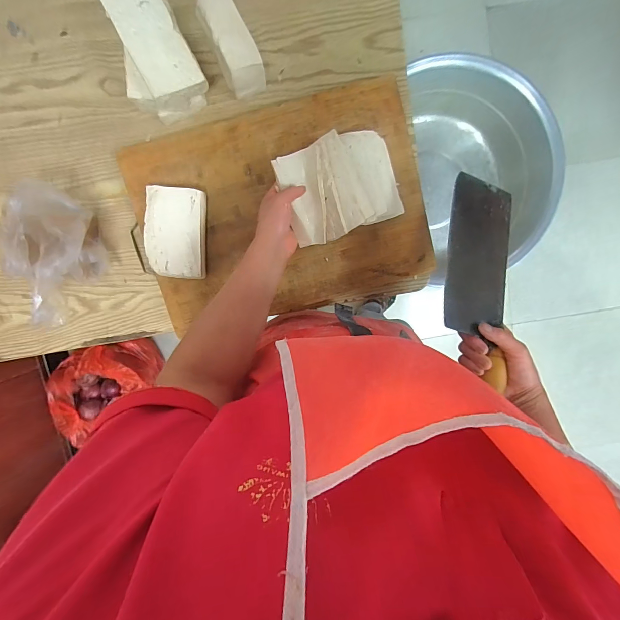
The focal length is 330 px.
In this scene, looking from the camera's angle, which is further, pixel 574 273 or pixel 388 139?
pixel 574 273

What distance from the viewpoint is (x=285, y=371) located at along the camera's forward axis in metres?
0.221

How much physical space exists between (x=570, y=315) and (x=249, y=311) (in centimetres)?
149.3

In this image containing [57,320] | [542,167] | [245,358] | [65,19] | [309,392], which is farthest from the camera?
[542,167]

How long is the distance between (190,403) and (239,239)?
341mm

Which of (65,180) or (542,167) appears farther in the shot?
(542,167)

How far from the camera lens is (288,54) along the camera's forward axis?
0.542m

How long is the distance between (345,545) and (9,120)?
772 millimetres

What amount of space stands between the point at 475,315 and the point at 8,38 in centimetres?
83.5

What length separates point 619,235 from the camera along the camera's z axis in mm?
1329

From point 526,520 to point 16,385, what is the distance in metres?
1.371

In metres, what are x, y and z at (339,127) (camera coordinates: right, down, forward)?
(0.048, -0.296, 0.532)

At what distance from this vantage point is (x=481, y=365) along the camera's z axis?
424mm

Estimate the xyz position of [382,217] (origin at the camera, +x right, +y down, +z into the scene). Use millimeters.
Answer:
(116, -149, 526)

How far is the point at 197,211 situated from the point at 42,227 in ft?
0.646

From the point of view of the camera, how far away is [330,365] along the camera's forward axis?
22.9 cm

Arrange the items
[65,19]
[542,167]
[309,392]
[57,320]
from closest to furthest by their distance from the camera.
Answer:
[309,392]
[57,320]
[65,19]
[542,167]

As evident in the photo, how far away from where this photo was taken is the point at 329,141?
49.1 centimetres

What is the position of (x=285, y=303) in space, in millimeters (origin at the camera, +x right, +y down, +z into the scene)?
(-42, -12, 567)

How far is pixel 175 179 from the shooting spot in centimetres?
53.5

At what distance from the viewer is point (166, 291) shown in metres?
0.560

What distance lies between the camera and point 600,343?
1.347 metres

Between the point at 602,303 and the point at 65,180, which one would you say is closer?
the point at 65,180
